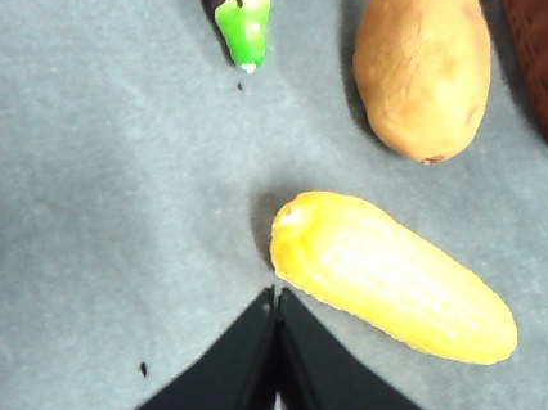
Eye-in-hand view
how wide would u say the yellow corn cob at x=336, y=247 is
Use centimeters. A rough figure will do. Around 4 centimeters
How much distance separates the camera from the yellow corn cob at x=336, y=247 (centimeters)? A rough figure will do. Around 22 centimeters
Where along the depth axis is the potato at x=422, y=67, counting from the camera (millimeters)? Around 254 millimeters
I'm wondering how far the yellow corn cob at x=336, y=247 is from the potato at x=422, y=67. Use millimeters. Around 93 millimeters
